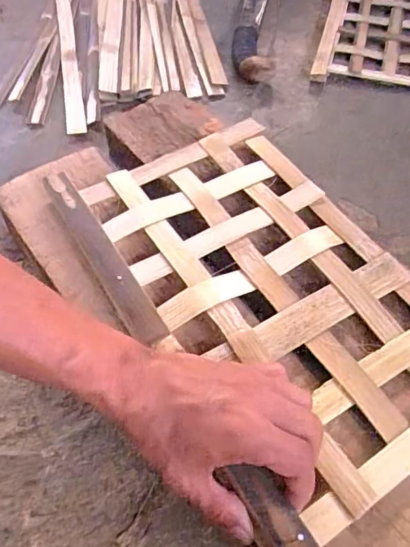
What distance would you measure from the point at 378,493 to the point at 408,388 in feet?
0.26

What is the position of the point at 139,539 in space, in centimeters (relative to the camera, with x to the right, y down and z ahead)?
(-4.6, 18.7, 34.2)

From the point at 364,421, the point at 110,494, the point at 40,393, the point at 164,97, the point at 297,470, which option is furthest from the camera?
the point at 164,97

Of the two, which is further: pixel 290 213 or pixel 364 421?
pixel 290 213

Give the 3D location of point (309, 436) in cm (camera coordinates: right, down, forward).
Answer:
(6.2, 9.5, 27.5)

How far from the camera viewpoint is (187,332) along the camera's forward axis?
1.205 ft

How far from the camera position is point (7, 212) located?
0.46m

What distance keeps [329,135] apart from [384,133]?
67 mm

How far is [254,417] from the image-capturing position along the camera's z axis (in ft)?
0.87

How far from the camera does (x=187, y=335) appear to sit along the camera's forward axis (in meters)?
0.37

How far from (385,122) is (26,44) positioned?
22.84 inches

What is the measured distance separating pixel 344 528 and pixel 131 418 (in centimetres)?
14.6

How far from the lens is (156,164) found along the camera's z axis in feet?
1.52

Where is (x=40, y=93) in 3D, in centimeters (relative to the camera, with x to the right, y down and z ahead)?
(-23.0, -25.2, 66.1)

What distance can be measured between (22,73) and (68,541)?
635 mm

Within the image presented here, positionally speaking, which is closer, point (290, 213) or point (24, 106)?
point (290, 213)

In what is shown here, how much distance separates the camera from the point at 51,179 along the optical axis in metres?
0.45

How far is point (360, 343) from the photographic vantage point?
352mm

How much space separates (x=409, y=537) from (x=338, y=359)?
11.6 centimetres

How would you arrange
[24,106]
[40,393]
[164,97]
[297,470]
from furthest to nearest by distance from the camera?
[24,106], [164,97], [40,393], [297,470]

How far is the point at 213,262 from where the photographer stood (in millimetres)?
399

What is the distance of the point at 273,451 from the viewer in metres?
0.26

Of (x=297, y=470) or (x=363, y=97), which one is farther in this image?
(x=363, y=97)
